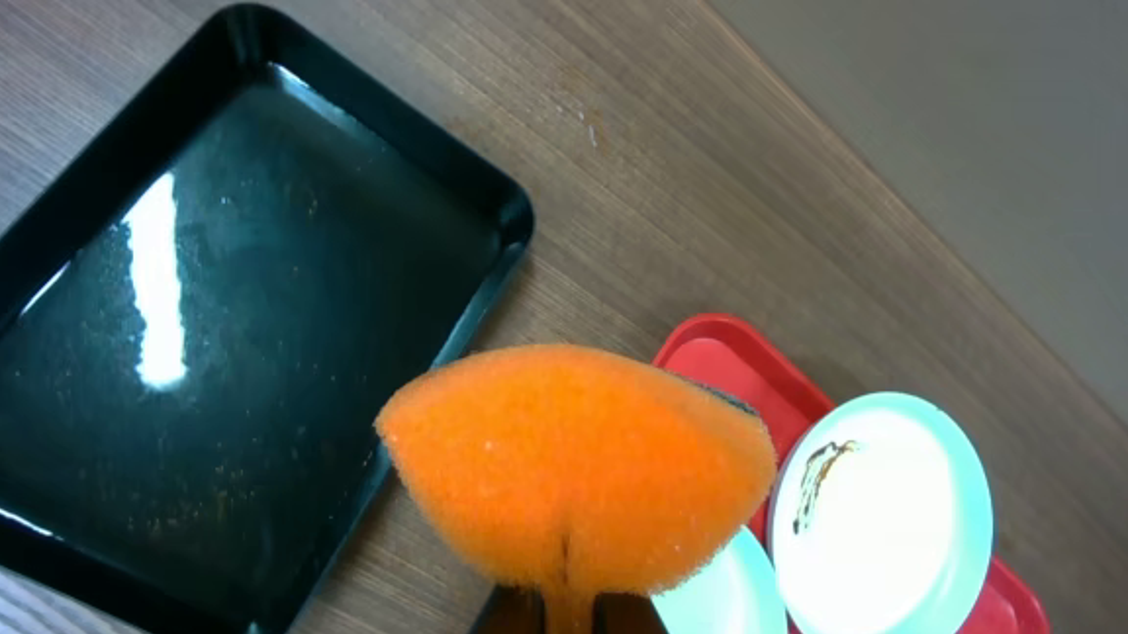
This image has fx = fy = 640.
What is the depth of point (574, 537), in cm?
7.7
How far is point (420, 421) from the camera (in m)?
0.088
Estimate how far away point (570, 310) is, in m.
0.396
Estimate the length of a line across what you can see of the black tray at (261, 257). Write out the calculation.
True size ≈ 27.5 cm
Edges: (41, 583), (362, 72)
Size in the image = √((362 - 41)² + (583 - 72)²) = 603 px
